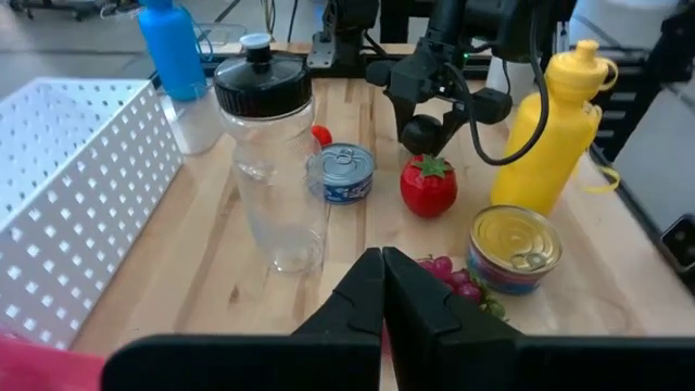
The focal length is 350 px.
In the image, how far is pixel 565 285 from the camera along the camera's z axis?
0.348 meters

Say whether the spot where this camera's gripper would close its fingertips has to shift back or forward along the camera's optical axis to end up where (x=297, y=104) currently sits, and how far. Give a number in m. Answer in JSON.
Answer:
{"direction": "forward", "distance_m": 0.129}

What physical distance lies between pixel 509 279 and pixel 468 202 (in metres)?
0.131

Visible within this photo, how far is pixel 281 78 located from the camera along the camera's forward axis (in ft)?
0.745

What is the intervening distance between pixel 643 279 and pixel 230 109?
16.49 inches

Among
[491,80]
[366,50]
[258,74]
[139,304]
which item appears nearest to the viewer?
[258,74]

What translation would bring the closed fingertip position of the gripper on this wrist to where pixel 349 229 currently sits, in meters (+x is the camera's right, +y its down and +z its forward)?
(-0.012, 0.017, 0.296)

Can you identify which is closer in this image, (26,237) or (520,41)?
(26,237)

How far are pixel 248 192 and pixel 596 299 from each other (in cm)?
34.1

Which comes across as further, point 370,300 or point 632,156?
point 632,156

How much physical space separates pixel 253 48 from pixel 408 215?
26.3 centimetres

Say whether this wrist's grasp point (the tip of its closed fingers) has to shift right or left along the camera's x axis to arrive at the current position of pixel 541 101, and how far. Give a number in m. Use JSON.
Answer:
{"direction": "right", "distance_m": 0.162}

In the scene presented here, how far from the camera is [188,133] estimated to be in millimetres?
550

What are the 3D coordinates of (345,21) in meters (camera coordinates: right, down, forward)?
(-0.008, -0.308, 0.608)

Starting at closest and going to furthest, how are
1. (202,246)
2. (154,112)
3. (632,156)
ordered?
(202,246) → (154,112) → (632,156)

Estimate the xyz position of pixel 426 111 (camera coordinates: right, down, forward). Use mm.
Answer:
(128, -147, 592)

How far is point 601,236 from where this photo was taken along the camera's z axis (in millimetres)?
393

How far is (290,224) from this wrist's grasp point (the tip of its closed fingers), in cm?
20.7

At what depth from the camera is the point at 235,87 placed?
0.730 ft

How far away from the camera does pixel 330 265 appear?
1.216ft

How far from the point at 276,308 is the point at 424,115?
318 mm

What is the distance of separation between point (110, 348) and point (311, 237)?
0.202 meters

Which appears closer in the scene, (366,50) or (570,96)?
(570,96)

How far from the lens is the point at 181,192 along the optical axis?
0.453m

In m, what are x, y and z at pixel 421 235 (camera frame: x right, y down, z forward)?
(0.081, 0.041, 0.399)

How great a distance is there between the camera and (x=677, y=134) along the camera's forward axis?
2.023m

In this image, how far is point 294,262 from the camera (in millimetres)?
351
